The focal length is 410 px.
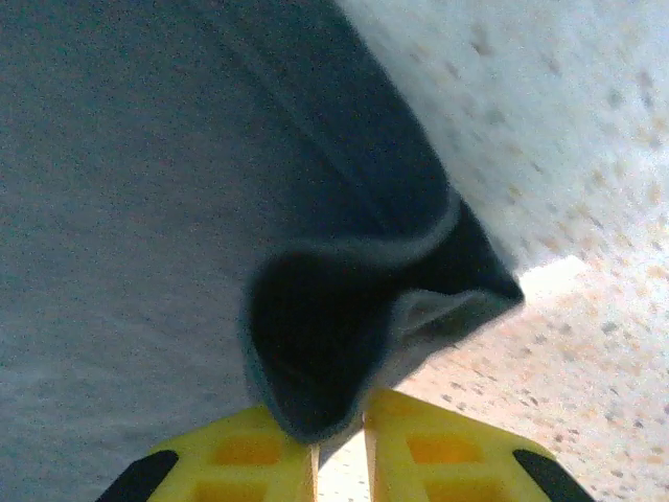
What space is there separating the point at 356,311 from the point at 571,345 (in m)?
0.06

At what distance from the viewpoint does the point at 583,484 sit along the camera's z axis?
12.7cm

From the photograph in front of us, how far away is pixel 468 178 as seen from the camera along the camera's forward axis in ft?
0.29

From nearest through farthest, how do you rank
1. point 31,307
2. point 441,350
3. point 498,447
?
1. point 498,447
2. point 441,350
3. point 31,307

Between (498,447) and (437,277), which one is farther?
(437,277)

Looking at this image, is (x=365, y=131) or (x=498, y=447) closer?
(x=498, y=447)

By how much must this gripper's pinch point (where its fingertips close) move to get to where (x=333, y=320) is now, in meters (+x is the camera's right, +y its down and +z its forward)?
(-0.002, -0.019, 0.003)

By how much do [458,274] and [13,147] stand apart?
0.411 ft

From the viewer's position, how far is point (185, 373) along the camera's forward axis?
148 millimetres

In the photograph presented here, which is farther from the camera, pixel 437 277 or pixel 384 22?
pixel 437 277

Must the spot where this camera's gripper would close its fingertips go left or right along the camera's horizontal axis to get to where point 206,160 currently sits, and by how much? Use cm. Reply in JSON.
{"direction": "left", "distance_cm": 3.4}

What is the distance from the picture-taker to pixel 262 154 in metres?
0.10

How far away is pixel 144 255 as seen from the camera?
123 mm

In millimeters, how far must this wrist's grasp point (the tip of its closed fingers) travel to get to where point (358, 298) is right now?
25

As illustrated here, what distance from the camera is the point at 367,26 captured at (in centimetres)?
7.7

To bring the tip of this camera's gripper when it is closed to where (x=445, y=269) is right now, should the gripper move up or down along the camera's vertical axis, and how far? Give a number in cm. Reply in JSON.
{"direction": "up", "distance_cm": 3.1}

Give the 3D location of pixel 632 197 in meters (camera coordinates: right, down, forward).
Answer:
(0.059, -0.012, 0.081)

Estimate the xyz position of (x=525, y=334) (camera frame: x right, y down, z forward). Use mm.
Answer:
(48, 20, 104)

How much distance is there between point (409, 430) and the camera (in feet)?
0.23

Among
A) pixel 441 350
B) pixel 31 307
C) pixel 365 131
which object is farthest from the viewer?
pixel 31 307

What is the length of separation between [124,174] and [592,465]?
15.9 centimetres

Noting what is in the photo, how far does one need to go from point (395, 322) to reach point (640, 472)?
96 millimetres

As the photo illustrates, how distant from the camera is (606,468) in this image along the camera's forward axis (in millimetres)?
120

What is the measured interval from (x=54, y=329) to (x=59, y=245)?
43 millimetres

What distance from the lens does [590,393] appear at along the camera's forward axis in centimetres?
10.8

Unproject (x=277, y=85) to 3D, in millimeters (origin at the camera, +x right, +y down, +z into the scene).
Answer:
(-13, -37, 88)
